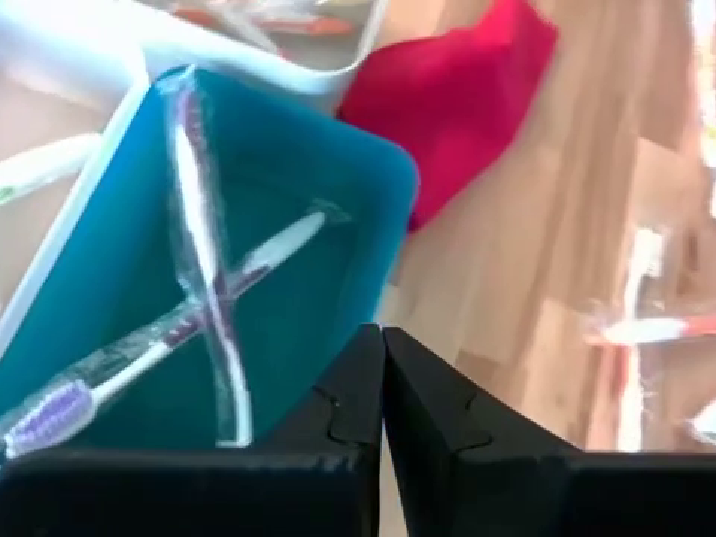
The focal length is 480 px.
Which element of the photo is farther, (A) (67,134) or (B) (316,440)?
(A) (67,134)

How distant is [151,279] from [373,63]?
186 mm

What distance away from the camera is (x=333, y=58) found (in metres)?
0.291

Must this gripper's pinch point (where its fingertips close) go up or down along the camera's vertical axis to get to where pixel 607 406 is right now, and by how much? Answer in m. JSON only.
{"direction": "down", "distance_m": 0.061}

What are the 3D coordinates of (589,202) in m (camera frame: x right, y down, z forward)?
(0.152, -0.044, 0.324)

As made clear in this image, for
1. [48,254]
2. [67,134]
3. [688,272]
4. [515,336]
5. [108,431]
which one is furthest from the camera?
[688,272]

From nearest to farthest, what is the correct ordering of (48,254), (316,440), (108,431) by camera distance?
1. (316,440)
2. (48,254)
3. (108,431)

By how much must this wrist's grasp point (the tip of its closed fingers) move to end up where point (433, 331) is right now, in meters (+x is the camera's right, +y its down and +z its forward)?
(0.037, 0.016, 0.166)

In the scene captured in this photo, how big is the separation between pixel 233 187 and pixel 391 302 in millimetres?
110

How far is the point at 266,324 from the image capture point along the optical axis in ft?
0.833

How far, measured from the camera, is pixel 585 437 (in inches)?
10.98

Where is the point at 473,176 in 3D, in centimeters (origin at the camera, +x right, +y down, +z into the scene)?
(7.1, -5.6, 30.1)

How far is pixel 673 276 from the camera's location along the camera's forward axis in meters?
0.322

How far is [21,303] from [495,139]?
0.267 meters

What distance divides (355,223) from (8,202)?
17.3 centimetres

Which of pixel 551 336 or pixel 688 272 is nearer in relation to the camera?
pixel 551 336

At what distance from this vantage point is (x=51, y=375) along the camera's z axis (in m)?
0.189

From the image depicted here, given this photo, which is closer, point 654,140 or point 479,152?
point 479,152

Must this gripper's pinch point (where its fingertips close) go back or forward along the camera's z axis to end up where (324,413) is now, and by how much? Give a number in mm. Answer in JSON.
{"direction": "back", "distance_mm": 43}

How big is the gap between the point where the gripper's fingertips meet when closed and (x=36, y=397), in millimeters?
132

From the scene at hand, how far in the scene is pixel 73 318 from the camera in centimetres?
19.7

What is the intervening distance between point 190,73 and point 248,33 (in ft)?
0.249

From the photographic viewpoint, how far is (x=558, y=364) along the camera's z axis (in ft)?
0.944

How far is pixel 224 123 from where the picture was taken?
23.9 centimetres

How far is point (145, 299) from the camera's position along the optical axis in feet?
0.797

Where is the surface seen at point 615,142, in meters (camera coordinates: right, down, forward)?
(0.179, -0.088, 0.343)

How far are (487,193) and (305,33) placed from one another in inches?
5.75
